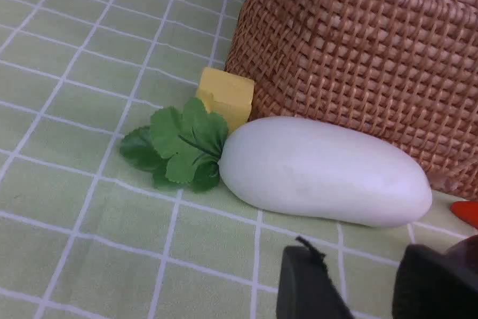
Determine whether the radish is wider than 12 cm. no
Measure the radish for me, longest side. 11.4 cm
